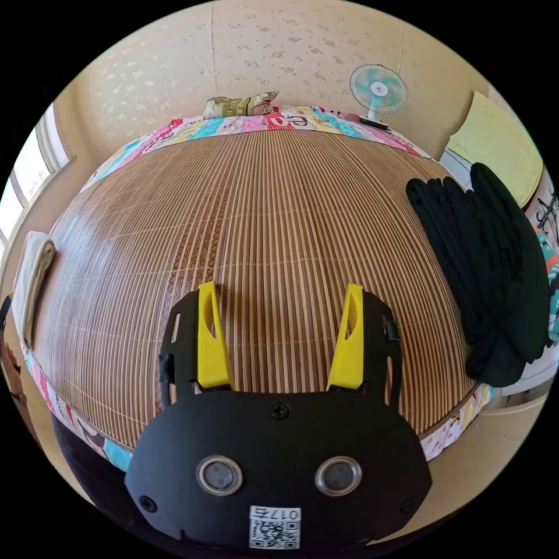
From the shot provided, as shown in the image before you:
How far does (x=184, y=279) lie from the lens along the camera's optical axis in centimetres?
15.6

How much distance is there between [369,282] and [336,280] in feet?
0.124

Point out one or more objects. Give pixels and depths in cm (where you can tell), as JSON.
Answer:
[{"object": "patterned pillow", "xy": [239, 106]}, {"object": "small fan", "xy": [378, 90]}, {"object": "bamboo mat", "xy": [273, 221], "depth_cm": 19.0}, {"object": "colourful sheet", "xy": [279, 122]}]

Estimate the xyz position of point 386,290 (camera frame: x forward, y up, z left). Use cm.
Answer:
(15.3, -0.5, -11.4)

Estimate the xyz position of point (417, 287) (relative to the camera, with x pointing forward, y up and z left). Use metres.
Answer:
(0.155, -0.002, -0.167)

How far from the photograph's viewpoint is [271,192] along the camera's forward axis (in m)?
0.218

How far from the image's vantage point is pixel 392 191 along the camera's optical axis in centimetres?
24.1

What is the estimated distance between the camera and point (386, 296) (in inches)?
5.88

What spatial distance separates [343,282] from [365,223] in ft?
0.344

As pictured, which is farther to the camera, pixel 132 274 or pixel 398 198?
pixel 398 198

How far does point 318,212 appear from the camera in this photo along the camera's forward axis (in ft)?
0.655

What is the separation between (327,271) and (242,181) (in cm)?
20.0

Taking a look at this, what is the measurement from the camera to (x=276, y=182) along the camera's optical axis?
9.04 inches

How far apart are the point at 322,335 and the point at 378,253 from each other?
123 millimetres

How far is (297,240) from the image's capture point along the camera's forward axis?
17.7 cm

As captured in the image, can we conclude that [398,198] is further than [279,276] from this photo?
Yes

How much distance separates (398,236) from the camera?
0.187 metres

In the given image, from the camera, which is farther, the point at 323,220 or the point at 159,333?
the point at 323,220
